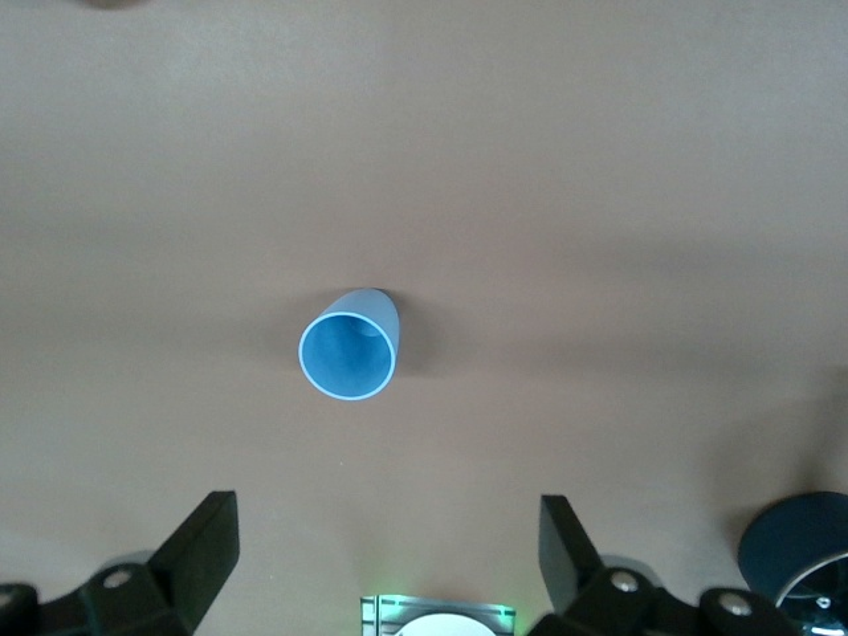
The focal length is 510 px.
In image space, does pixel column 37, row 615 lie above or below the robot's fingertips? Below.
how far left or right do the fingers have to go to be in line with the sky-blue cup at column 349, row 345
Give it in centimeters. Left by 6.1 centimeters.
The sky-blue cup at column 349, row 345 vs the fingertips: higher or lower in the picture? Higher.
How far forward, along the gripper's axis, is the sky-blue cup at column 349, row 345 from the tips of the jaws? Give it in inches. Approx. 12.9 inches.
